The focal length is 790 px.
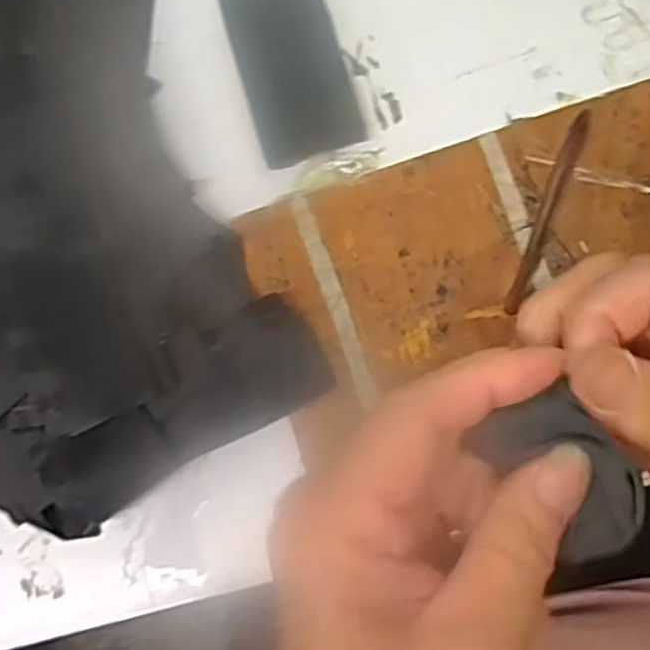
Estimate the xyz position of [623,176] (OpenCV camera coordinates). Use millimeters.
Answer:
(151, -75, 381)

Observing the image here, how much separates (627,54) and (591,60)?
0.020 meters

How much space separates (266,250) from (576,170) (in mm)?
161

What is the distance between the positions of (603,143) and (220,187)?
0.198 m

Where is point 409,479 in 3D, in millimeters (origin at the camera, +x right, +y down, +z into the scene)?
(19, 34, 178)

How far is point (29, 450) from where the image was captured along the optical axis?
0.404 meters

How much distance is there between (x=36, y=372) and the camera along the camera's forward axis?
0.397 meters

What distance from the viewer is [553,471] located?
187 millimetres

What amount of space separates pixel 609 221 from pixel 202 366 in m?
0.213

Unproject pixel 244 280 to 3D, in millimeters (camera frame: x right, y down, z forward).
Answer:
(-38, -23, 399)

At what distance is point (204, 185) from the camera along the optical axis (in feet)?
1.359

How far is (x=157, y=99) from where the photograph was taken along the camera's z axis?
16.78 inches

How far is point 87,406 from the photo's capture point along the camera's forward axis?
39.4cm

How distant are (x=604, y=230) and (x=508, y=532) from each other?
23.7 centimetres

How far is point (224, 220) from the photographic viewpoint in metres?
0.407

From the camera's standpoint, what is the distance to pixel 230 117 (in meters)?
0.423

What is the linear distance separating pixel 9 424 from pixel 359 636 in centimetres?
28.1

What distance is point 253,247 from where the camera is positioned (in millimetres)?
402
